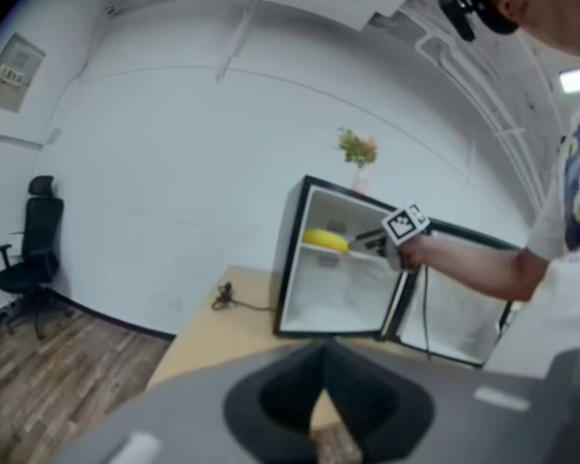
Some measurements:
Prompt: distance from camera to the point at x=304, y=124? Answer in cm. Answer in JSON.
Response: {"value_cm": 116.6}

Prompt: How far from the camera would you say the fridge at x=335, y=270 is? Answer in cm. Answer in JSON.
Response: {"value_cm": 68.9}

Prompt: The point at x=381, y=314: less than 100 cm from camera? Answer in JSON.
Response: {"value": true}

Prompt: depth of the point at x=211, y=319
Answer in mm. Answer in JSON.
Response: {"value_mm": 519}

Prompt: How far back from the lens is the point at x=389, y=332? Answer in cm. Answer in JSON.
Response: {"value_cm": 46.7}

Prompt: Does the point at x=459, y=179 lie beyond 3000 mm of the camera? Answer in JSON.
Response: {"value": false}

